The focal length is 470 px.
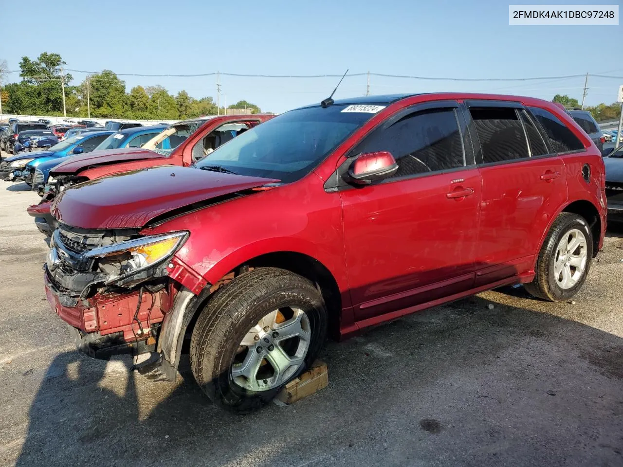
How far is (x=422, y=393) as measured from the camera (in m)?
3.02

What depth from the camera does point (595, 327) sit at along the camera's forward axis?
4039 mm

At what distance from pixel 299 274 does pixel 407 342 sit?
1.30m

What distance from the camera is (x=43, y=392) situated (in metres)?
3.07

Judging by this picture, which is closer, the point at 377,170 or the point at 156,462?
the point at 156,462

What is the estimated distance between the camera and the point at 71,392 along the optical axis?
10.1 ft

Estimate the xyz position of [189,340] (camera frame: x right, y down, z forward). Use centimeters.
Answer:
(-74, 64, 285)

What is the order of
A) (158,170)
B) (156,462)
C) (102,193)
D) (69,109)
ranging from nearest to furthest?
1. (156,462)
2. (102,193)
3. (158,170)
4. (69,109)

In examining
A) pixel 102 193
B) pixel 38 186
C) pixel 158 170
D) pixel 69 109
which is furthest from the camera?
pixel 69 109

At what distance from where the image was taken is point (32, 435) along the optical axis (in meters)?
2.64

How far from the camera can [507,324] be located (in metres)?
4.11

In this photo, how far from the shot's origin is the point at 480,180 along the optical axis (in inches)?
141

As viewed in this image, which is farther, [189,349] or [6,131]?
[6,131]

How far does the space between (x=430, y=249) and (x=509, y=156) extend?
1.20 metres

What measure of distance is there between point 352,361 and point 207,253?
1536 millimetres

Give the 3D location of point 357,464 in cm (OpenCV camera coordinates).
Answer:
(23, 117, 238)

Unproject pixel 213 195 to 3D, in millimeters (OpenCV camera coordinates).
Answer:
(-539, -211, 2609)

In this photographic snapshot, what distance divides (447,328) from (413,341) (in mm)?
423

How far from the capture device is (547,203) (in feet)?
13.4

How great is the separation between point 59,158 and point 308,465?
11821 mm

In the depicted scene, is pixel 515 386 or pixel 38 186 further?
pixel 38 186

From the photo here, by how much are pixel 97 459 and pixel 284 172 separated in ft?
6.34

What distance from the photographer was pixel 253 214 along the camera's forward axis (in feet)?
8.68
